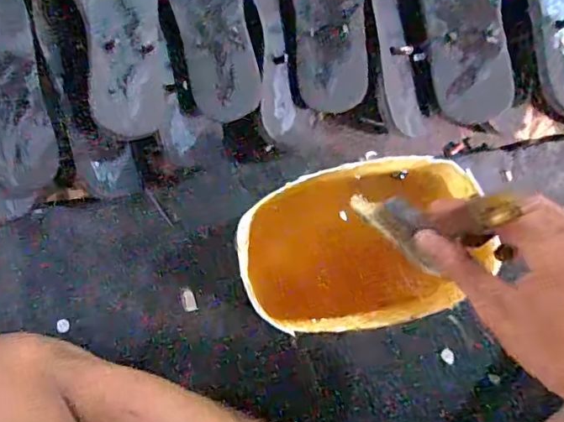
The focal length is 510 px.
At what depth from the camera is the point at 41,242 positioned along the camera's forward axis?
474 millimetres

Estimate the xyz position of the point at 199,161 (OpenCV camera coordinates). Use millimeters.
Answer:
(-83, -50, 498)

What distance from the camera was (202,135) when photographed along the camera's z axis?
49.5 centimetres

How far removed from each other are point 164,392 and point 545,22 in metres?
0.477

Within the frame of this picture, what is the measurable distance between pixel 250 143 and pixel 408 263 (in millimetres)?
182

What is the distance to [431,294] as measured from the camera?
1.456 feet

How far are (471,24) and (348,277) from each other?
274mm

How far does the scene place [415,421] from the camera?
44.3 cm

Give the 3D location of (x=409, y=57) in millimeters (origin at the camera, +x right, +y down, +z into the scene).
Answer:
(123, -153, 516)

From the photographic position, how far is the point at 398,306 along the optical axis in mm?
443

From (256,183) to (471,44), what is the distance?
24.6cm

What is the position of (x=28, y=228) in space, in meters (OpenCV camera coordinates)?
(-0.247, 0.018, 0.471)

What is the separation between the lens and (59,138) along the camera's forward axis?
474 millimetres

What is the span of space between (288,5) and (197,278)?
0.931ft

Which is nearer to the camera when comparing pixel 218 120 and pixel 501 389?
pixel 501 389

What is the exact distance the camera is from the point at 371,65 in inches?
19.74

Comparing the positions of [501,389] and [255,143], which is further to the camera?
[255,143]

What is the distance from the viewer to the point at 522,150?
1.803ft

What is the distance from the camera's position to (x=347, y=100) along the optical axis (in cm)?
50.9

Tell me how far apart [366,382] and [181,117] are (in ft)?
0.940

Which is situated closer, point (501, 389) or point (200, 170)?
point (501, 389)
